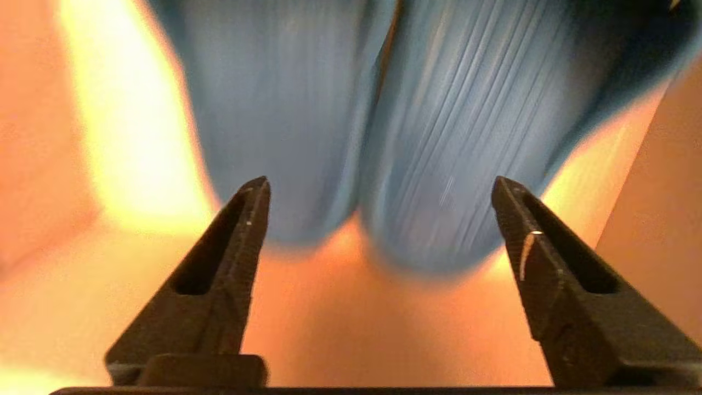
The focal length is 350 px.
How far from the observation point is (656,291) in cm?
15.4

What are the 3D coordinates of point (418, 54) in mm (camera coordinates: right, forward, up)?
(29, 154, 63)

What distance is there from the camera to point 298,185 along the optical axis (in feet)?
0.663

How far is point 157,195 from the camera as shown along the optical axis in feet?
0.744

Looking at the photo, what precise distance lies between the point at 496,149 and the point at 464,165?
17 mm

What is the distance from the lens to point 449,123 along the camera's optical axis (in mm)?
171

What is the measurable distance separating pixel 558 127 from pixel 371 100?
0.300ft

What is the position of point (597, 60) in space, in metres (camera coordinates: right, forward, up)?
(0.107, 0.153, 0.060)

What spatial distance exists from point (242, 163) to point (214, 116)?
0.094ft

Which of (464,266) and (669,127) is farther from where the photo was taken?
(464,266)

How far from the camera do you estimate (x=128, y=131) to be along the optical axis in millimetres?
206

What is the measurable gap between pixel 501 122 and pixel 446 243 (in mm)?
76

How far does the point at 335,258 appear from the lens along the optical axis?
0.224 meters

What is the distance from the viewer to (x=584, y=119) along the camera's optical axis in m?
0.167

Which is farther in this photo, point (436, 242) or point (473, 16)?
point (436, 242)

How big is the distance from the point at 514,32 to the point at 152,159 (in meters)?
0.206

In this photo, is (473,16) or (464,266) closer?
(473,16)

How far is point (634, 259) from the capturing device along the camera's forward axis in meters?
0.165

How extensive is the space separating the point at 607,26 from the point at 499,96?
48 millimetres

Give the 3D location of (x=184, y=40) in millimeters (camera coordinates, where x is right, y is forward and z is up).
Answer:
(-78, 162, 73)

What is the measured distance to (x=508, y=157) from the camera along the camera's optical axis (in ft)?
0.586
